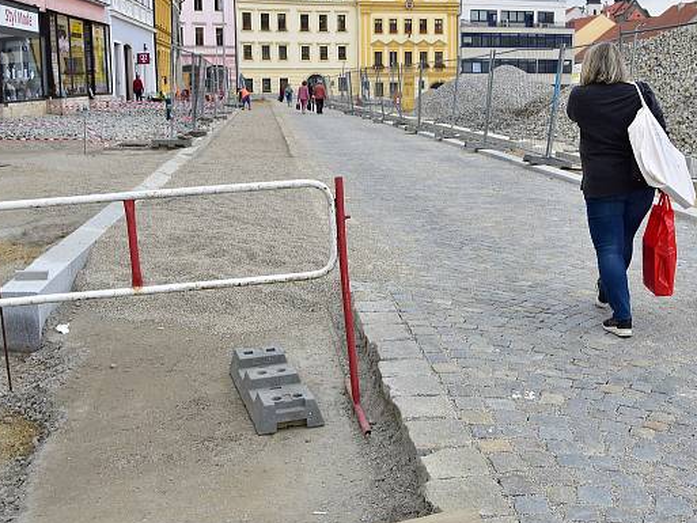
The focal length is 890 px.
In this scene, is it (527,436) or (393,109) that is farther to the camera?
(393,109)

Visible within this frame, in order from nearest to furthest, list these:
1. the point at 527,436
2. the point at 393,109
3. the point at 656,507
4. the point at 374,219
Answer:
the point at 656,507, the point at 527,436, the point at 374,219, the point at 393,109

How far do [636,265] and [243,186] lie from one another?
4.12 metres

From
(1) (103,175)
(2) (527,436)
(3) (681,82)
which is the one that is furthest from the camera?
(3) (681,82)

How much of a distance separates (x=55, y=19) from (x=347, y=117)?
12773 millimetres

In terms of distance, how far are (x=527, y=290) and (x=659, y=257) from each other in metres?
1.31

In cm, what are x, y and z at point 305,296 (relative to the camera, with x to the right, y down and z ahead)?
(-32, 26, 663)

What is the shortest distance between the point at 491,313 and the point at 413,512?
8.63 ft

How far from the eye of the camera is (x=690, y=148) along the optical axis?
54.8ft

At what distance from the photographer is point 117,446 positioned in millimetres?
4299

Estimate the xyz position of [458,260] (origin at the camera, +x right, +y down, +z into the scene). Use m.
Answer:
(0.96, -0.01, 7.71)

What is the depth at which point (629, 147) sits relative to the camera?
5279 mm

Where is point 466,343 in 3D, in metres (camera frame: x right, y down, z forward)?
(0.71, 0.49, 5.28)

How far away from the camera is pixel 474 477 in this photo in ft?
11.5

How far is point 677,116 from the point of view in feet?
61.0

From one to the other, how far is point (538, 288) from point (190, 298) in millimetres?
2584

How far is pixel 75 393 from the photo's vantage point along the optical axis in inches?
195

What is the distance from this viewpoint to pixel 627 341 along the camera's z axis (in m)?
5.29

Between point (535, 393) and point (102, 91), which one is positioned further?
point (102, 91)

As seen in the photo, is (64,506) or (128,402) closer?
(64,506)

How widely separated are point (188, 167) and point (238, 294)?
859cm

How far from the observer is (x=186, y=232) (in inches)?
327

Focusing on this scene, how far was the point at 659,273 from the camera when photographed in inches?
213
